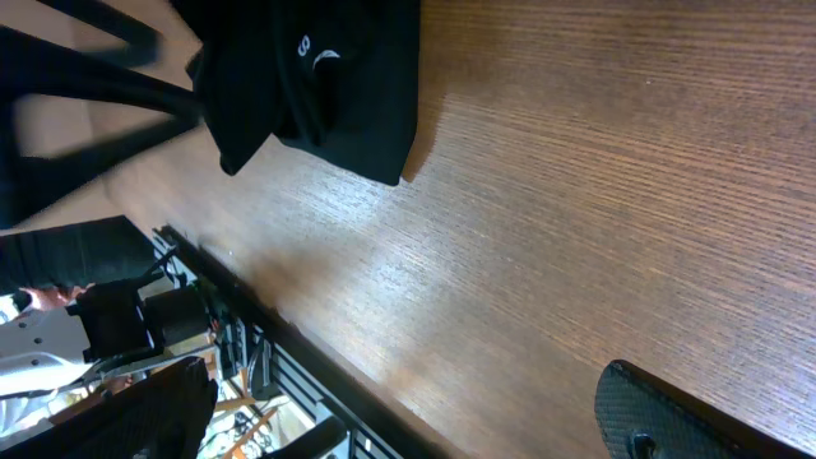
In the robot's wrist image, does the tool tip move up or down to aim at the black garment @ (304, 68)?
Answer: Up.
L/R offset to the black garment @ (304, 68) from the tips?
Answer: Left 2.3 inches.
